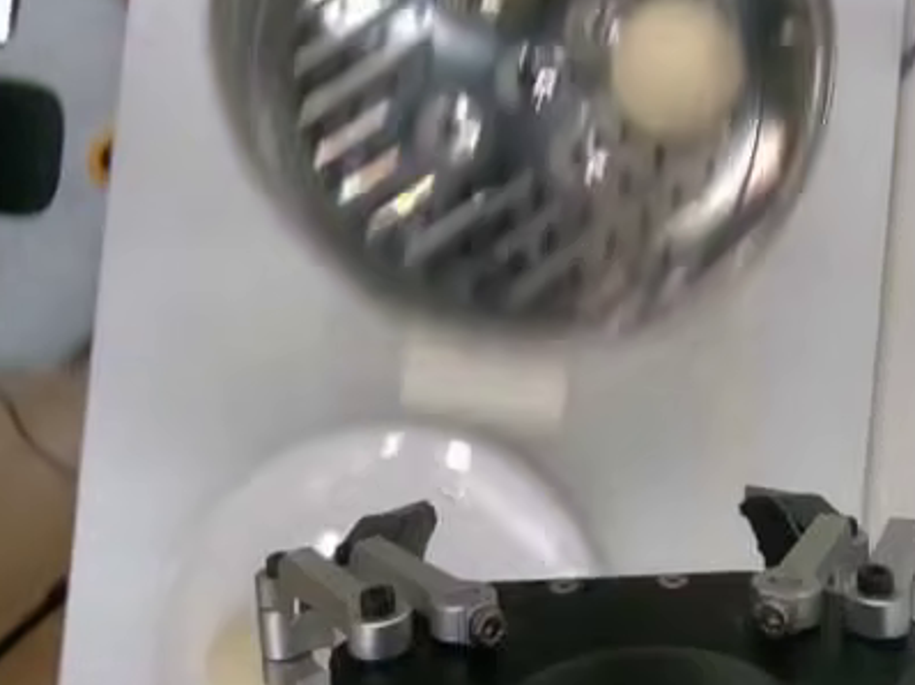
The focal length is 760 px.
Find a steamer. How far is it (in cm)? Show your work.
Location: (500, 244)
Edges: (233, 117), (824, 117)
Size in the image = 824 - 233 = 591 px
Real size ≈ 29.2 cm
Depth = focal length * real size / size in the image = 760 * 29.2 / 591 = 37.5 cm
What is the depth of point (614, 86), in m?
0.414
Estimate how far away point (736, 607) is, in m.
0.154
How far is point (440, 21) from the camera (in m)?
0.402
